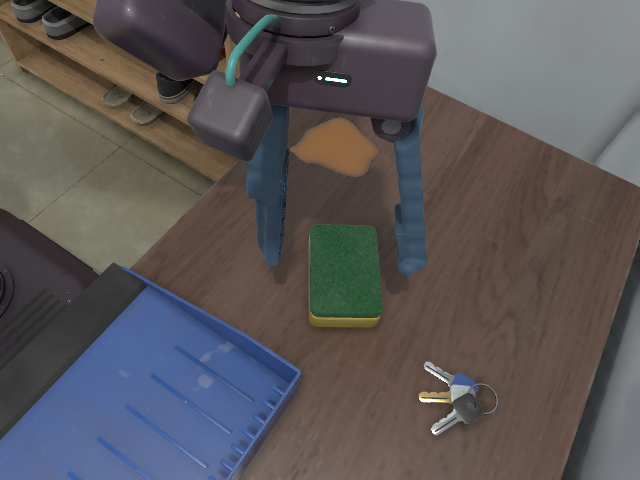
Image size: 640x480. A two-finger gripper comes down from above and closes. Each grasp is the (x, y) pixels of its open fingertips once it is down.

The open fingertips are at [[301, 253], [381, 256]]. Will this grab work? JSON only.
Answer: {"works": true}

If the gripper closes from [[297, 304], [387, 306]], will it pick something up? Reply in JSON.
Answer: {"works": true}

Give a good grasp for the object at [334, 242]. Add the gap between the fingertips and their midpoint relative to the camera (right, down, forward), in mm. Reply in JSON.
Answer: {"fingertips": [[297, 277], [386, 280]], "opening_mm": 87, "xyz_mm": [21, 37, 469]}

